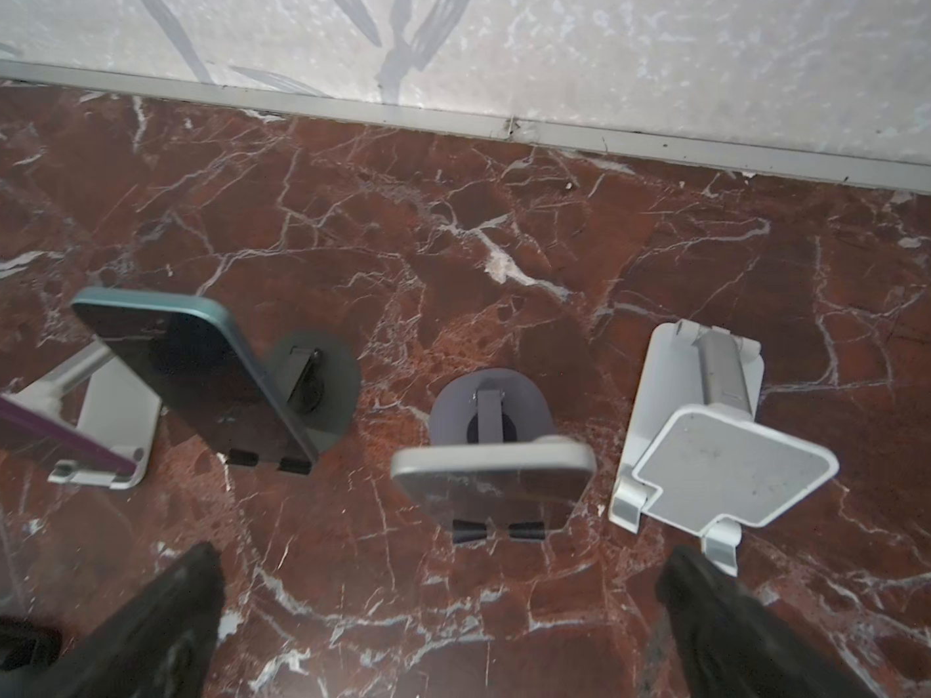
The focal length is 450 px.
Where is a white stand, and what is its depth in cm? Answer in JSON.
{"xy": [712, 473], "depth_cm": 21.6}
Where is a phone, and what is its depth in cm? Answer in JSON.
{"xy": [174, 336], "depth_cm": 18.5}
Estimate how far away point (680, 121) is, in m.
0.347
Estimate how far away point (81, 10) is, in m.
0.419
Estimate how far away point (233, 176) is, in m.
0.398
